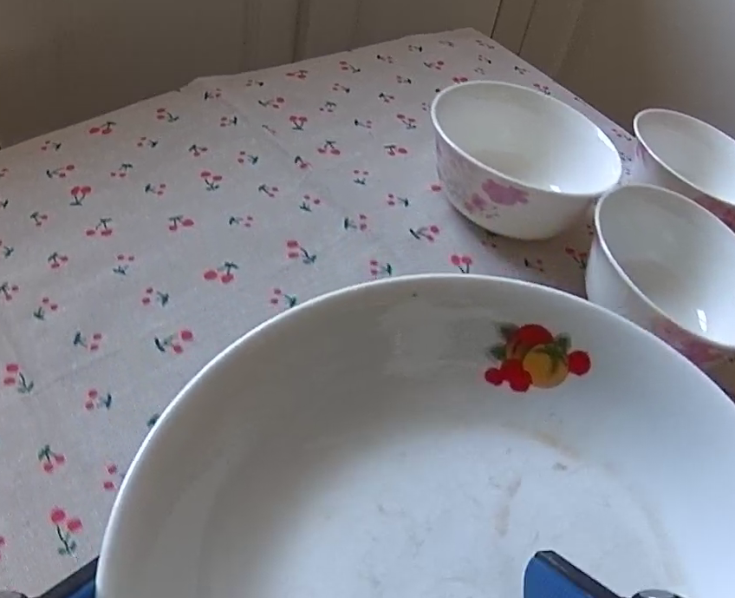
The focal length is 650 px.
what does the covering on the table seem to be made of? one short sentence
It looks like it's made of fabric.

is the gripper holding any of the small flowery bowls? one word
No

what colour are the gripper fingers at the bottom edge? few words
Blue with black edges

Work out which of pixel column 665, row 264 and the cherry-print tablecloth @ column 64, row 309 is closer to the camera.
The cherry-print tablecloth @ column 64, row 309

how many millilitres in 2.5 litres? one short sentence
2.5 litres is 2500 millilitres.

